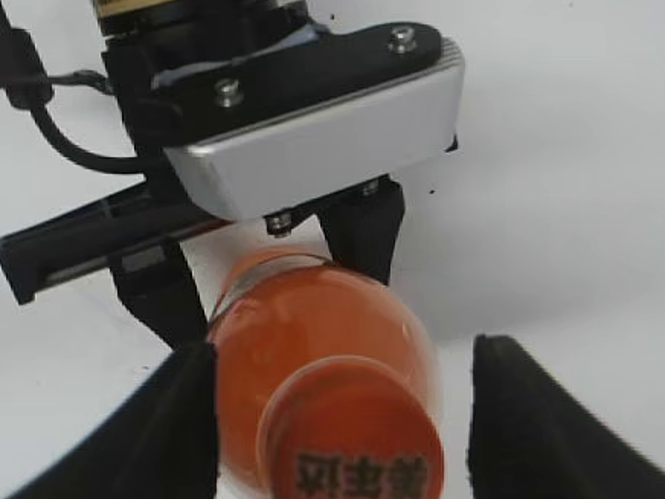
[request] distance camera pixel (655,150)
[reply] about 37.0 cm
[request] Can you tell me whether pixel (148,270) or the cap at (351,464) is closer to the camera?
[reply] the cap at (351,464)
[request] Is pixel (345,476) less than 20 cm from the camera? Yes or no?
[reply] yes
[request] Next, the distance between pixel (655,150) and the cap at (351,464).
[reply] about 30.9 cm
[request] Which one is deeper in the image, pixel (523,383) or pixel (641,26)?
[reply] pixel (641,26)
